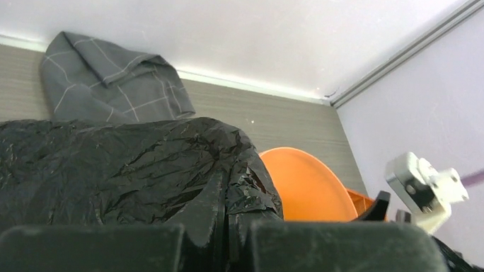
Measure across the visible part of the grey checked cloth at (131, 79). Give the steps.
Actual span ~ 29.9 cm
Endpoints: (41, 74), (181, 82)
Span in the image = sqrt((181 - 41)**2 + (82 - 74)**2) = 140 px
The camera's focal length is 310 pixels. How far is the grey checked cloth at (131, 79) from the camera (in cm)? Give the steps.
Depth = focal length * actual span / span in the image = 310 * 29.9 / 140 = 66.2 cm
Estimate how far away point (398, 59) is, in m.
0.927
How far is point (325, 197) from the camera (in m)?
0.534
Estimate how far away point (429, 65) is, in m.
0.867
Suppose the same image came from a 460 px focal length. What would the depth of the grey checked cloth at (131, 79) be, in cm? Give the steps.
Depth = focal length * actual span / span in the image = 460 * 29.9 / 140 = 98.2 cm
